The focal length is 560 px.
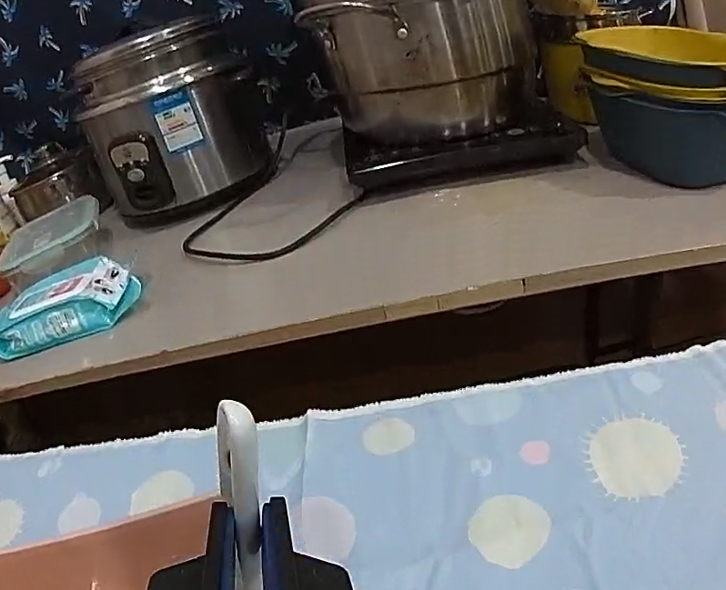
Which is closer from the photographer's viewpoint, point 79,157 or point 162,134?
point 162,134

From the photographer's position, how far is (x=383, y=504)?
306mm

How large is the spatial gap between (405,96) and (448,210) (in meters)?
0.135

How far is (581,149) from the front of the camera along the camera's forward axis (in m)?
0.659

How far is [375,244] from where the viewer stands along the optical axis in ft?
1.776

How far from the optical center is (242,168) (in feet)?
2.445

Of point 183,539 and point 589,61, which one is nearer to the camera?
point 183,539

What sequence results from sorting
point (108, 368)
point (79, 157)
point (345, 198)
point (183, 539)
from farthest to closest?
point (79, 157), point (345, 198), point (108, 368), point (183, 539)

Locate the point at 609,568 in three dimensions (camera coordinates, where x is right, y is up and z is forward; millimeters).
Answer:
(132, -130, 243)

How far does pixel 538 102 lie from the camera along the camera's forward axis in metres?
0.670

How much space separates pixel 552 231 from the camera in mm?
498

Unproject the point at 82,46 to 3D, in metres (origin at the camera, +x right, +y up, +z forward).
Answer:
(-0.472, 0.469, 0.856)

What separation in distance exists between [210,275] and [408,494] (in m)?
0.340

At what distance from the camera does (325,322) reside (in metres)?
0.454

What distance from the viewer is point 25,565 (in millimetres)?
141

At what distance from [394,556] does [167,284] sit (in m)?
0.403

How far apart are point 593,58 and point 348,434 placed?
1.542ft

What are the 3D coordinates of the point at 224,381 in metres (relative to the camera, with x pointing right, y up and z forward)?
(-0.135, -0.084, 0.536)

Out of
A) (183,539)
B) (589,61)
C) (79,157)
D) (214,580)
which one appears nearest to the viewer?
(214,580)

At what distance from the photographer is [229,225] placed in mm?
671

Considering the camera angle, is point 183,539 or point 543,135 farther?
point 543,135

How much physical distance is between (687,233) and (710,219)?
48 mm
